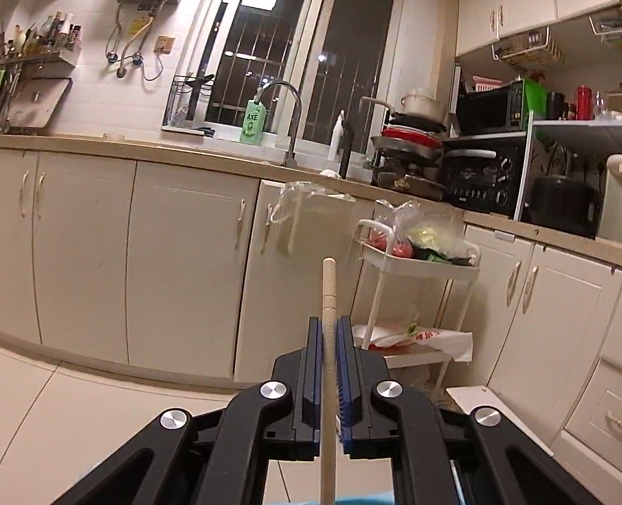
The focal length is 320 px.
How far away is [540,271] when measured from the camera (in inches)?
29.25

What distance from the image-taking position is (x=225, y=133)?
1401mm

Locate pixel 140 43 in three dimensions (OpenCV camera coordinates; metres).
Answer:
(-0.808, -0.959, 1.102)

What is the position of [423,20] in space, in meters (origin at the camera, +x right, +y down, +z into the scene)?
(0.645, -1.362, 1.435)

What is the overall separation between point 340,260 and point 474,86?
1.230m

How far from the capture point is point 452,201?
1401 millimetres

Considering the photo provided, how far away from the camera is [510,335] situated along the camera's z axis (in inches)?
32.29

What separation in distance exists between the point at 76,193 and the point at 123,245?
0.227 metres

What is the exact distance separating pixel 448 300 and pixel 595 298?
0.580 metres

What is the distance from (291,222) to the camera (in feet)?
2.749

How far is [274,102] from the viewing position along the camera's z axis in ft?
4.866

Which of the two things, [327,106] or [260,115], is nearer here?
[260,115]

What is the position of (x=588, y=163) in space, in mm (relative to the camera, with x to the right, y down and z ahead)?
(1246, -398, 998)

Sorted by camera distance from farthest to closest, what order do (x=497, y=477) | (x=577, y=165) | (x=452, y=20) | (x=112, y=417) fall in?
(x=452, y=20)
(x=577, y=165)
(x=112, y=417)
(x=497, y=477)

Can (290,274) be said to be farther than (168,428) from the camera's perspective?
Yes

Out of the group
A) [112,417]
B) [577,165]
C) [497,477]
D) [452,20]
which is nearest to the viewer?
[497,477]

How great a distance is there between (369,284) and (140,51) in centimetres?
143.6

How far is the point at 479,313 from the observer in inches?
38.03

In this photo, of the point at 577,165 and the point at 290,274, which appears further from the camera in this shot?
the point at 577,165

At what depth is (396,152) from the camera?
1285mm

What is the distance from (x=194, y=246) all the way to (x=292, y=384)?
0.875 metres

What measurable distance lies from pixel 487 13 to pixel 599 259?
1382mm

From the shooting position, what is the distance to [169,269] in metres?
0.890
